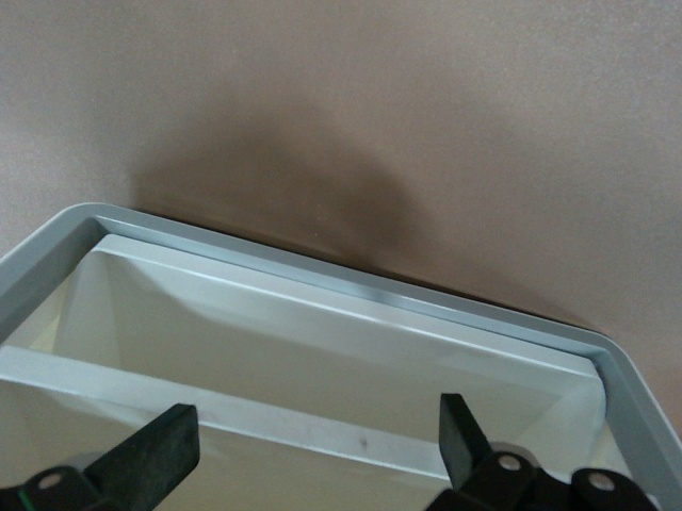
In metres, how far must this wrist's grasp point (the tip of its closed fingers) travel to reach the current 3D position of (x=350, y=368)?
0.056

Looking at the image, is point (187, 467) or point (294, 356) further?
point (294, 356)

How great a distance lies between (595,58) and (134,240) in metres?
0.203

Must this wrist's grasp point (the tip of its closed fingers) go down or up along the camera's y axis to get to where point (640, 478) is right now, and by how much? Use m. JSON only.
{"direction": "down", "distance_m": 0.030}

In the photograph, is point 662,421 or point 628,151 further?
point 662,421

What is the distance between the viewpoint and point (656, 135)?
0.154 metres

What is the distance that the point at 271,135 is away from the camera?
0.575 ft

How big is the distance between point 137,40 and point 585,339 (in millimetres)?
244

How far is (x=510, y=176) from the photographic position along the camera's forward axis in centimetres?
17.1

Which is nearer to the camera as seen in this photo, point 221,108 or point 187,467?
point 187,467

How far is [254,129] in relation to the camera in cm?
17.5

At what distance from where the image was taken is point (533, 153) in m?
0.164

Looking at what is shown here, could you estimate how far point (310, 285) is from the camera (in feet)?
0.647

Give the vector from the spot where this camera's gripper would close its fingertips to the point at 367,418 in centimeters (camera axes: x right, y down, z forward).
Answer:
(2.4, 3.2, 8.1)

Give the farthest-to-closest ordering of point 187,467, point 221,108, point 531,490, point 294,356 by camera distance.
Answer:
point 294,356 → point 221,108 → point 187,467 → point 531,490

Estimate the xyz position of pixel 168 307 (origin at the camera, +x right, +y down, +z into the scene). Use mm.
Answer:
(-87, 23, 204)

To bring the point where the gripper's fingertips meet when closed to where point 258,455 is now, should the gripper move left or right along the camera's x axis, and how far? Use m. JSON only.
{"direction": "left", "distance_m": 0.020}

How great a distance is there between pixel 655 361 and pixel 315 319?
186 mm

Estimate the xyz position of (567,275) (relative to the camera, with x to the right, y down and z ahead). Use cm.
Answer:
(10.7, 0.7, 19.7)

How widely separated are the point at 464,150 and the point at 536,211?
0.044 m

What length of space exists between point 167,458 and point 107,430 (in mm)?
37

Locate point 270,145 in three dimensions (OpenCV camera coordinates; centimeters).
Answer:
(-3.2, -5.0, 17.8)

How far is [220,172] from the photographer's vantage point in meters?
0.189

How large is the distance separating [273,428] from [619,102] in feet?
0.554

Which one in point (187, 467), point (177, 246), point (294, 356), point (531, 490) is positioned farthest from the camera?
point (294, 356)

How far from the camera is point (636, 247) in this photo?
0.183 metres

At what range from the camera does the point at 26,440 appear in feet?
0.514
